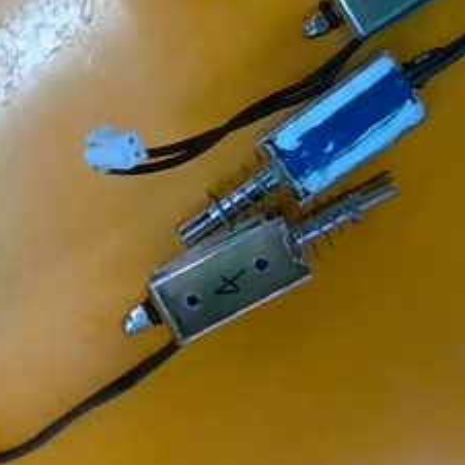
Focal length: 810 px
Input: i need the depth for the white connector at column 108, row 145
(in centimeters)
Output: 16.7 centimeters
